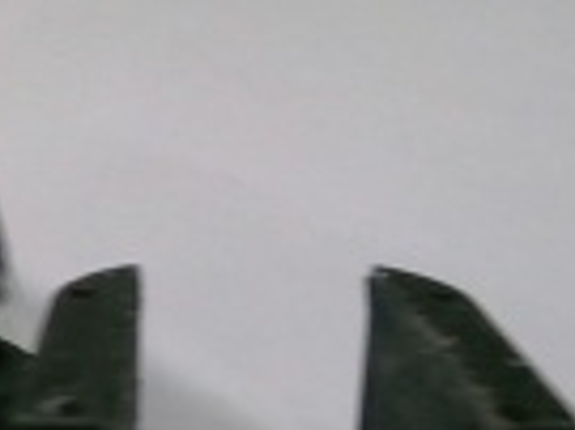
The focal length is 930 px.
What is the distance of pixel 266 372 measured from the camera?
0.751 feet

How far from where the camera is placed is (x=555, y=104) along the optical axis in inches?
12.58

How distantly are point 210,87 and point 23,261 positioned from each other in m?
0.109

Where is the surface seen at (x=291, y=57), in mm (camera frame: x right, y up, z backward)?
(0, 59, -358)

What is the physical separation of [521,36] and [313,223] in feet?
0.432

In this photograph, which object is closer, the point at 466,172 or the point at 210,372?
the point at 210,372

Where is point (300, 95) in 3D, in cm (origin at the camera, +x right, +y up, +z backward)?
(0.3, 4.2, -33.5)

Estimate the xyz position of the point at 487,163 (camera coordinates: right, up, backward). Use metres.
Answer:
(0.060, 0.015, -0.296)

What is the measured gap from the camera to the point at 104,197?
0.291 meters

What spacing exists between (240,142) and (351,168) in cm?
4.0

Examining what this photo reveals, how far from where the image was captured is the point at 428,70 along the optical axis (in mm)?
344

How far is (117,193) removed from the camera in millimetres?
292

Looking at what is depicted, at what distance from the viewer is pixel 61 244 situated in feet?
0.897

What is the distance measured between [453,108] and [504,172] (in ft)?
0.130

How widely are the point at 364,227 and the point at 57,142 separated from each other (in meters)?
0.115

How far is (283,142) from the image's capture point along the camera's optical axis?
0.311 metres

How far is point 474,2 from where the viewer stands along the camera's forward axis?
0.384 m

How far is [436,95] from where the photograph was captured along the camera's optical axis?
0.329 m

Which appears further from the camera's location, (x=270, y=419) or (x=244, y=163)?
(x=244, y=163)

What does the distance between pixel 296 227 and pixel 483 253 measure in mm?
53

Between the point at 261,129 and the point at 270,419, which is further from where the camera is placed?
the point at 261,129
